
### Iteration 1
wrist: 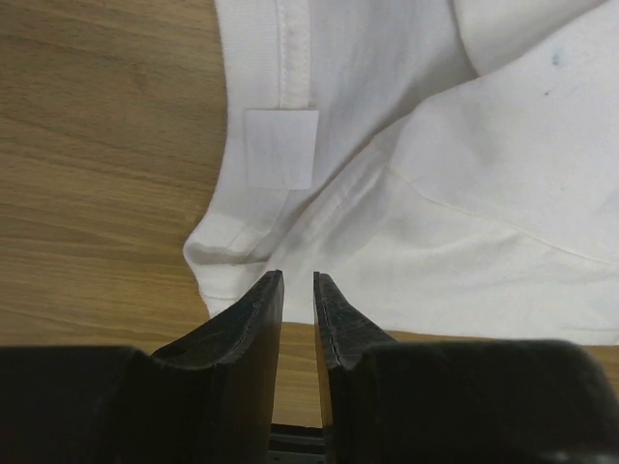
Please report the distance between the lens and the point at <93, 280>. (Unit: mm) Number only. 203
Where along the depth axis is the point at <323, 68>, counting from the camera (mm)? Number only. 129

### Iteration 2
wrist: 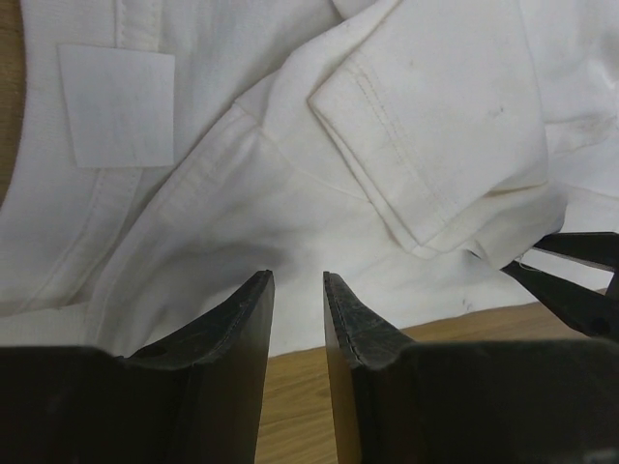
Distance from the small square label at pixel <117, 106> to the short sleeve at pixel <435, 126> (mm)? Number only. 112

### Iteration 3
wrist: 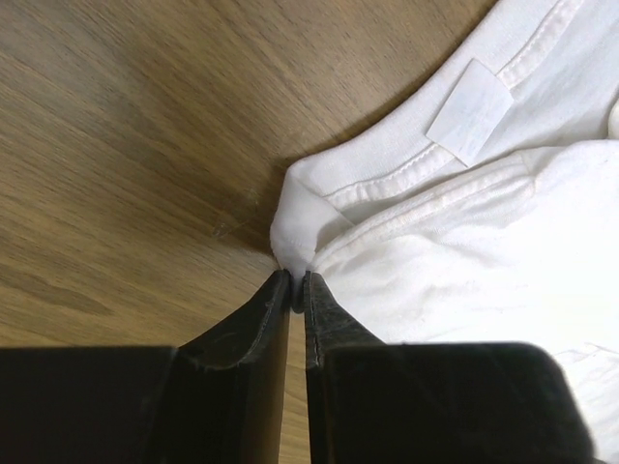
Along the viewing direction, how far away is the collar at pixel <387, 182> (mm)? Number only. 149
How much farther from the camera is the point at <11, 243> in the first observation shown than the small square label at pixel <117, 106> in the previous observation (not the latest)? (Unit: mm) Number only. 85

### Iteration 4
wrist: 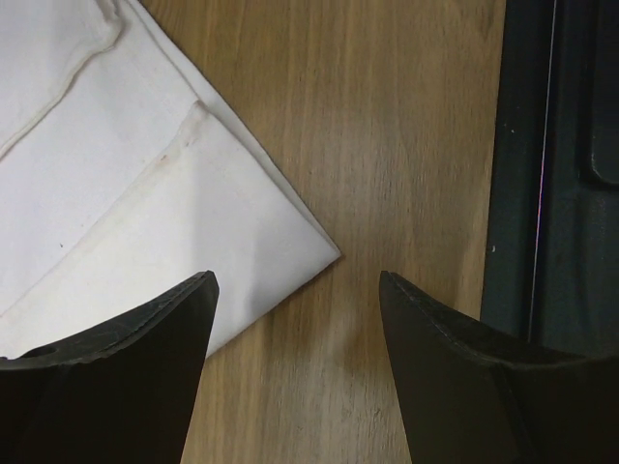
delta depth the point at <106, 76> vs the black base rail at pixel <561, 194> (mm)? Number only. 65
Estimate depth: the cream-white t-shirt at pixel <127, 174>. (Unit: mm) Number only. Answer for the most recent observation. 211
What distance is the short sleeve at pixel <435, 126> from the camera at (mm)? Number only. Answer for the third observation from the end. 148

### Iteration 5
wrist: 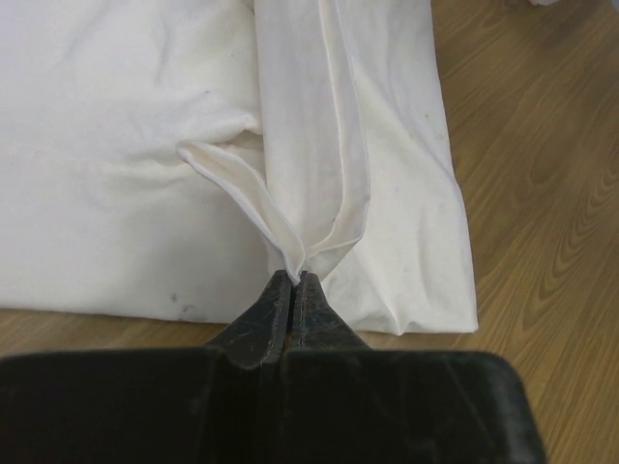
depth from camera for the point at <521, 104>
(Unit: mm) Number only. 371
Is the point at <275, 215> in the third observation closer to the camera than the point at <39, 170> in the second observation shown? no
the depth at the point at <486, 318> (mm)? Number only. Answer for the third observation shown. 219

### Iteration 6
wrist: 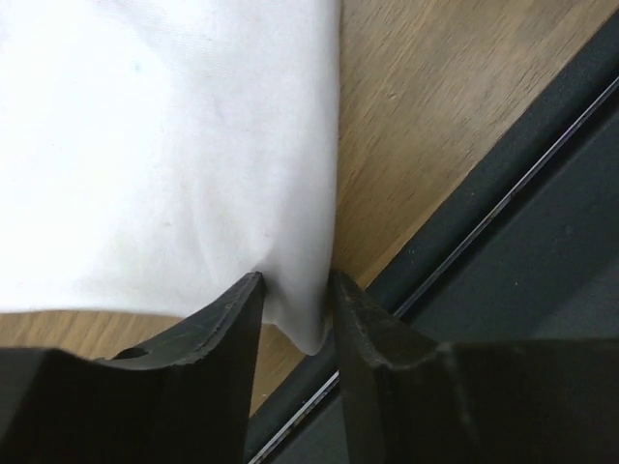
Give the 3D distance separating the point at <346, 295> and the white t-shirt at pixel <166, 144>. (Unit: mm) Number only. 85
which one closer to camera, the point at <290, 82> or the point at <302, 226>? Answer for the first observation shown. point at <290, 82>
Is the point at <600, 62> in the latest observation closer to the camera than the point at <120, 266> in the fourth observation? yes
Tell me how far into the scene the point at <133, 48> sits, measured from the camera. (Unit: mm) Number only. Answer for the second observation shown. 99
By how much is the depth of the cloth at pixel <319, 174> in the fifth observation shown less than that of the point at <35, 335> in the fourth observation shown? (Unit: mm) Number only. 34
